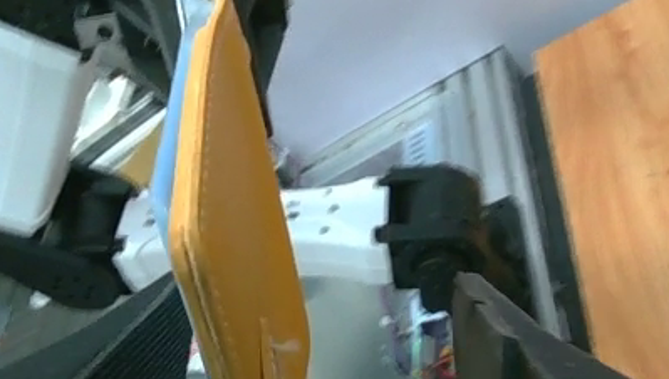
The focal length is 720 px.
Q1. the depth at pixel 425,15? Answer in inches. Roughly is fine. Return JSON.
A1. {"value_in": 29}

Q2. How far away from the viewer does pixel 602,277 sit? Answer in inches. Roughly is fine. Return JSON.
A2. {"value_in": 21}

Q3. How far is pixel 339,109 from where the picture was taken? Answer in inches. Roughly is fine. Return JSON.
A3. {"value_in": 33}

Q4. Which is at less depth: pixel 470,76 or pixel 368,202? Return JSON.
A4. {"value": "pixel 368,202"}

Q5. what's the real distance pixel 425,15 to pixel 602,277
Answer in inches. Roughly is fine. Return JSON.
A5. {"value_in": 13}

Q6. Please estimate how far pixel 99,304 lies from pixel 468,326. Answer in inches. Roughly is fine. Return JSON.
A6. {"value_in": 17}

